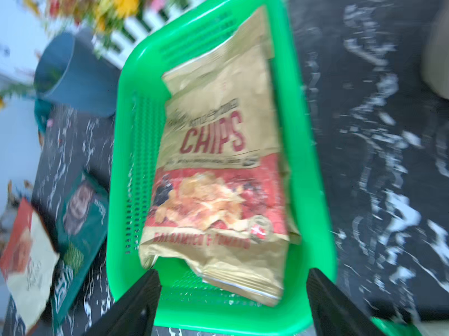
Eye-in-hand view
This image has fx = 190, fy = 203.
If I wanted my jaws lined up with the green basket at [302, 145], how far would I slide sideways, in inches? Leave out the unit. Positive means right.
2.5
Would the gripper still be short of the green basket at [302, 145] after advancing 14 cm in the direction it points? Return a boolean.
False
